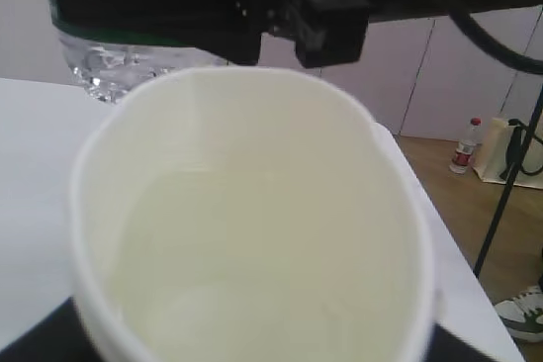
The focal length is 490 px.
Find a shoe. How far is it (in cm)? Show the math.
Position in the image: (519, 312)
Edge pixels: (518, 295), (518, 339)
Size in the image = 339 - 295 = 44 px
Real size ≈ 9.8 cm
Distance from the camera = focal length · real size / size in the image = 490 · 9.8 / 44 = 109.1 cm
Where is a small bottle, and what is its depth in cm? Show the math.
Position in the image: (460, 162)
Edge pixels: (456, 172), (477, 118)
Size in the image = √((477 - 456)² + (172 - 118)²) = 58 px
Real size ≈ 22.4 cm
Distance from the camera = focal length · real size / size in the image = 490 · 22.4 / 58 = 189.2 cm
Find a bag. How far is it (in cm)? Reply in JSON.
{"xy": [496, 160], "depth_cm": 177.3}
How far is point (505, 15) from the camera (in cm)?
177.9
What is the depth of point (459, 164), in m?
1.863
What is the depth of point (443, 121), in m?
1.988
